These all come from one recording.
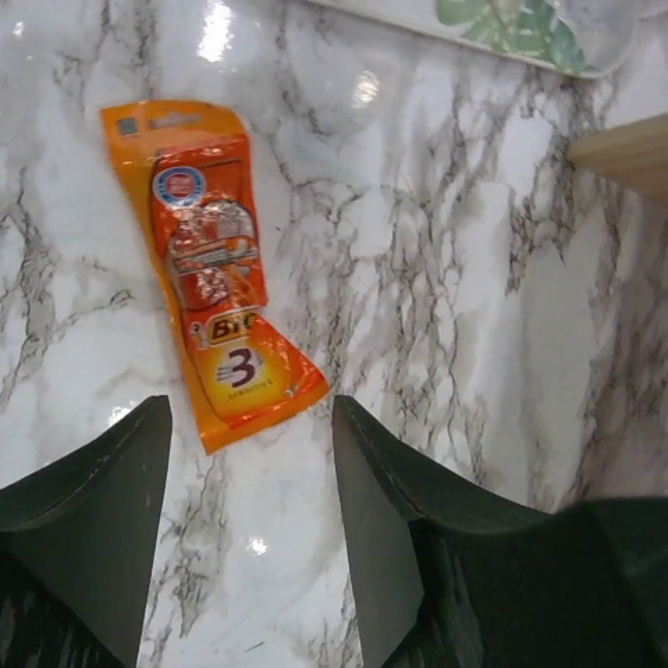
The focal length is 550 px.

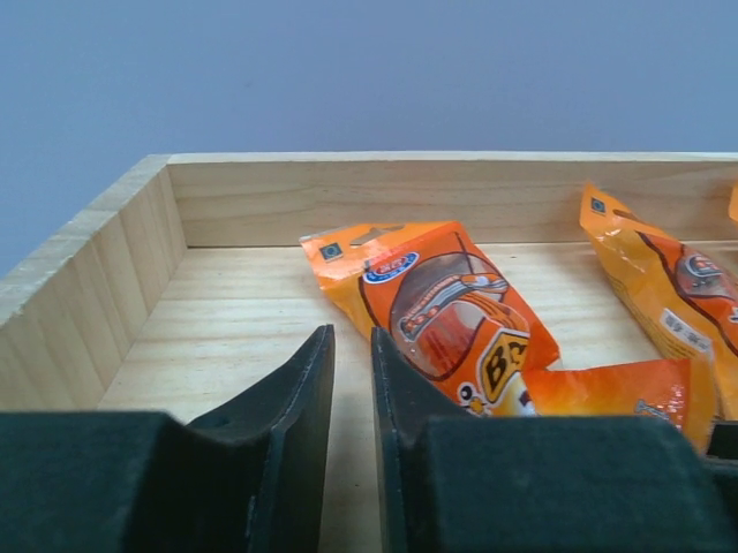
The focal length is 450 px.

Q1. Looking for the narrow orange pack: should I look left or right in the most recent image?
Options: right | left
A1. right

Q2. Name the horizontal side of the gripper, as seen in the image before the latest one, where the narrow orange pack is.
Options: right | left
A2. left

